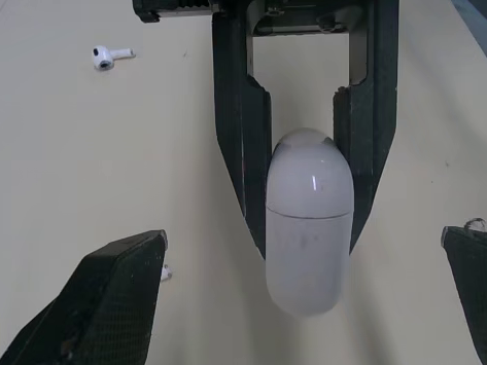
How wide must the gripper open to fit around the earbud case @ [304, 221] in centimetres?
about 2.1 centimeters
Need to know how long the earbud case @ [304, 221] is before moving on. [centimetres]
about 5.1 centimeters
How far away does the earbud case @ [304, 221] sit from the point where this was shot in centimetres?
about 9.2 centimeters
